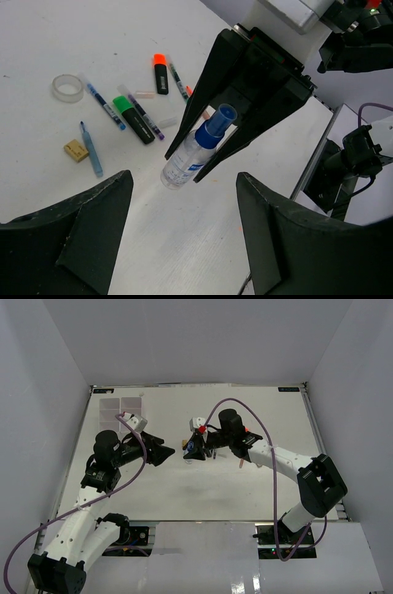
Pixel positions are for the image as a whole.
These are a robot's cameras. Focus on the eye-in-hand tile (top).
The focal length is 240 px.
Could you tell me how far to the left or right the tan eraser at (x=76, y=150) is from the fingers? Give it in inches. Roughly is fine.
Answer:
7 in left, roughly.
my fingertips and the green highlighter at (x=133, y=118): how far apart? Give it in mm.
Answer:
About 318 mm from the green highlighter at (x=133, y=118).
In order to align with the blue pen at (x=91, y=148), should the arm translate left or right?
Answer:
Left, that's it.
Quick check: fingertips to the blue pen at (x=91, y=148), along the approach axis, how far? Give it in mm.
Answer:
168 mm from the fingertips.
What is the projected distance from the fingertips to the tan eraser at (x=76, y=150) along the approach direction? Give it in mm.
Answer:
157 mm ahead.
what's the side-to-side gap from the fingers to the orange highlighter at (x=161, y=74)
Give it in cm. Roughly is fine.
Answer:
It's 6 cm left.
